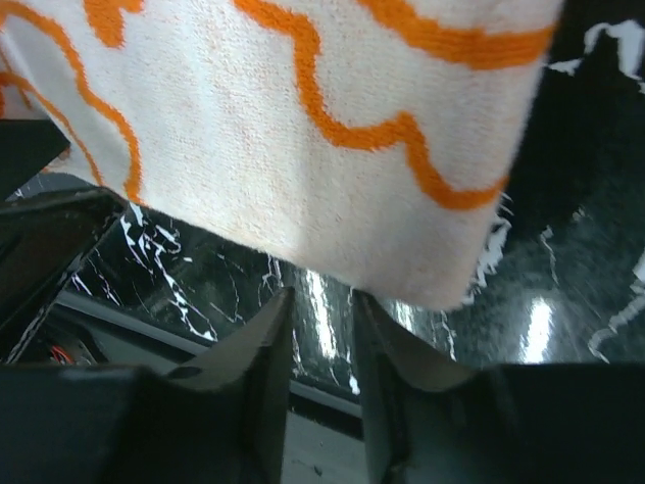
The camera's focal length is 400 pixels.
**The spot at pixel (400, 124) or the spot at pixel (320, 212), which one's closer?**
The spot at pixel (400, 124).

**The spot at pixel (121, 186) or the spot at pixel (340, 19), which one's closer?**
The spot at pixel (340, 19).

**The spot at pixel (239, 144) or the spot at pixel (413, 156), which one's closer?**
The spot at pixel (413, 156).

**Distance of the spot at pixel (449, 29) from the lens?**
0.084 metres.

